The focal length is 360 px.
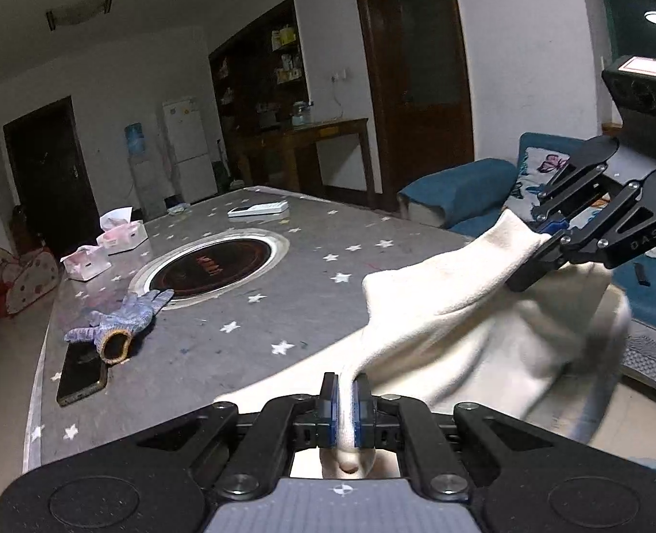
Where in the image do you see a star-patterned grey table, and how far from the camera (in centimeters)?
(255, 321), 42.9 centimeters

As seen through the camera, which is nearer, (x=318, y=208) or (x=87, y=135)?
(x=318, y=208)

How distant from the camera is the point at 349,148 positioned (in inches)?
115.96

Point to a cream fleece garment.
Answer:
(463, 336)

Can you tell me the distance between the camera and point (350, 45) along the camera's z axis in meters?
2.440

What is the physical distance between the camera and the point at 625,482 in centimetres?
4.1

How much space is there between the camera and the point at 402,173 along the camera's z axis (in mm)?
2692

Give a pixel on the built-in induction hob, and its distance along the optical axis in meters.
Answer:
(212,266), 0.639 meters

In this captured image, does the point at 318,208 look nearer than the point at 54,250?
Yes

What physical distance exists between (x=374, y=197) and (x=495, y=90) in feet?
4.623

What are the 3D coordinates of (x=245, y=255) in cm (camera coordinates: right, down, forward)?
(-15.4, -2.2, 65.7)

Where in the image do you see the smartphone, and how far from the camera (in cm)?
(82, 374), 35.9 cm

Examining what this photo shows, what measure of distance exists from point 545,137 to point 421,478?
1942 mm

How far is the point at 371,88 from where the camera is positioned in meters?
2.473

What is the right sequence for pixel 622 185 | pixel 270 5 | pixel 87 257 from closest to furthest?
pixel 622 185 < pixel 87 257 < pixel 270 5

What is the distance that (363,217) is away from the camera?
73.1 cm

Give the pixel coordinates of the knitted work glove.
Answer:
(118, 324)

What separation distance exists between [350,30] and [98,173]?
3620 millimetres

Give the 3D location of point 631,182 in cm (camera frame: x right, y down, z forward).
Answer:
(19.8, -6.1, 16.8)

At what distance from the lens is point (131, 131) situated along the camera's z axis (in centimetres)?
402.0

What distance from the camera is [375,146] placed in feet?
8.866

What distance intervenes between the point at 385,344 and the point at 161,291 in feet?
1.719
